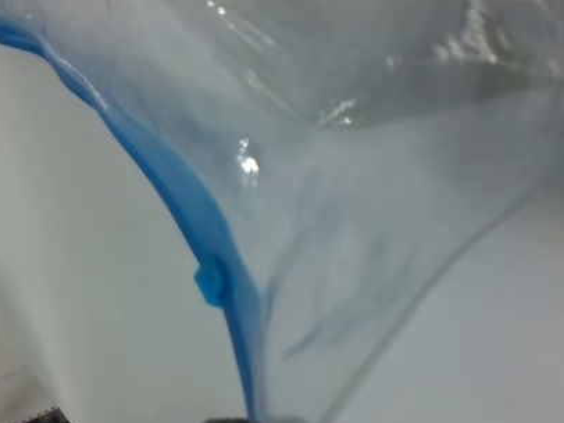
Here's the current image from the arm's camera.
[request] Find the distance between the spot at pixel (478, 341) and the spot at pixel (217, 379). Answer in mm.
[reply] ~131 mm
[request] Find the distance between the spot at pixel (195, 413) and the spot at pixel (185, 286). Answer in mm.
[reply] ~63 mm
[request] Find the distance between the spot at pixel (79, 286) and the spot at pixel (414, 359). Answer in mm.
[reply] ~229 mm
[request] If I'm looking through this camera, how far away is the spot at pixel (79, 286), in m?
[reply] ~0.364 m
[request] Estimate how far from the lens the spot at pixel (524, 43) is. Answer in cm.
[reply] ~12.0 cm
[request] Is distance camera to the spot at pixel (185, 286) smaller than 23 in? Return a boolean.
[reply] True
